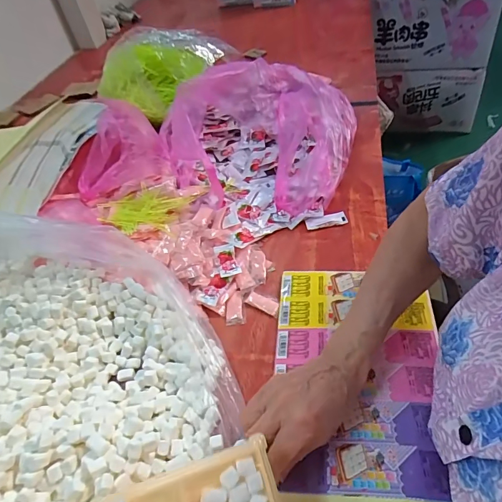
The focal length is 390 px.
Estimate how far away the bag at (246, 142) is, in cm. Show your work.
Opposite edges: (160, 132), (356, 132)
Actual span ≈ 31.4 cm
Apparent span = 356 - 160 = 196 px
Distance = focal length · actual span / apparent span = 390 · 31.4 / 196 = 62.5 cm
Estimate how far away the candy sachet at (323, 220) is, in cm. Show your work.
Opposite edges: (305, 226), (347, 217)
Actual span ≈ 6.1 cm
Apparent span = √((347 - 305)² + (226 - 217)²) = 43 px
Distance = focal length · actual span / apparent span = 390 · 6.1 / 43 = 55.3 cm
